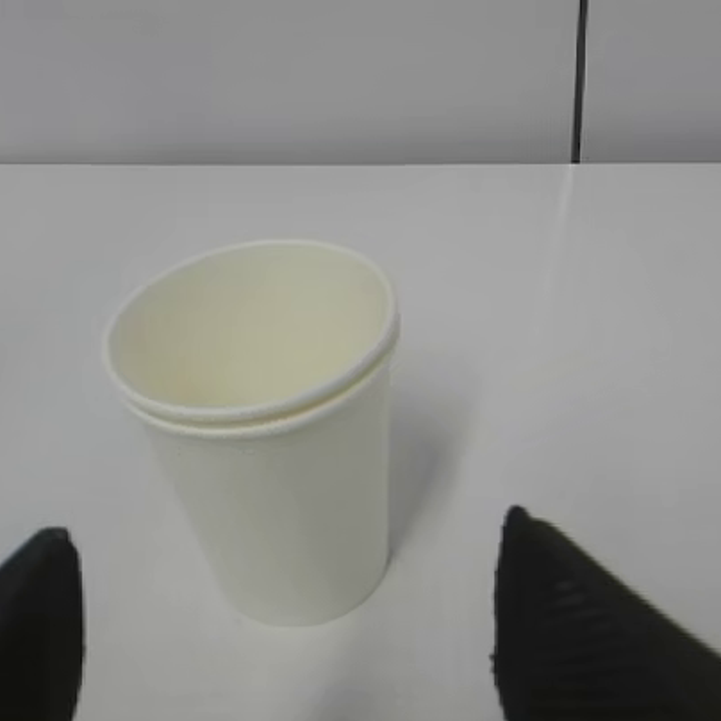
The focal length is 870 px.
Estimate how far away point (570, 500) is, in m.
0.267
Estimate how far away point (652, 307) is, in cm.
33.5
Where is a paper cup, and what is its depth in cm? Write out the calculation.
Position in the image: (248, 357)
Endpoints: (209, 253), (379, 577)
Apparent size = sqrt((379 - 209)^2 + (577 - 253)^2) = 366 px
Real size ≈ 10.2 cm
Distance = focal length * real size / apparent size = 870 * 10.2 / 366 = 24.2 cm
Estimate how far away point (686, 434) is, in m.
0.281
